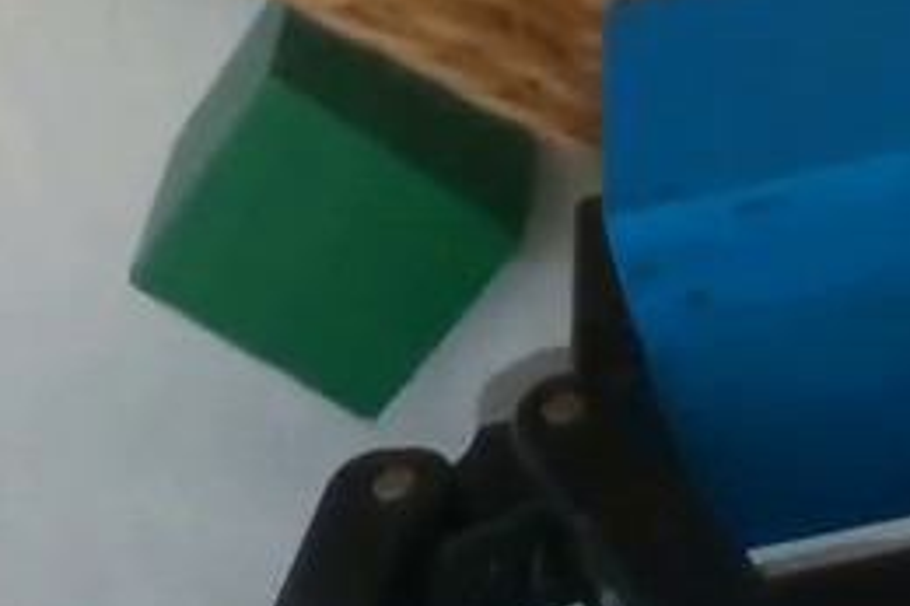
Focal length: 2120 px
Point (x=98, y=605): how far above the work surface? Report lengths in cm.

Around 0.0 cm.

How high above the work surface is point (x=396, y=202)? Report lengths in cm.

Around 4.9 cm.

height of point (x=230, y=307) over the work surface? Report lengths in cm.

Around 4.8 cm.

